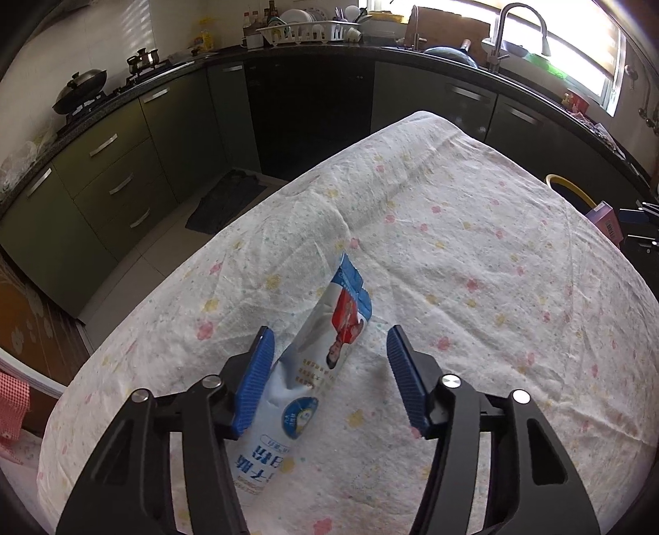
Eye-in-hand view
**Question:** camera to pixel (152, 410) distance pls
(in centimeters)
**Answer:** 5.8 centimeters

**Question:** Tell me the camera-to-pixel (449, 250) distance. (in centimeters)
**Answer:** 16.7 centimeters

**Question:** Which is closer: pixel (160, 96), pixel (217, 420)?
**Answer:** pixel (217, 420)

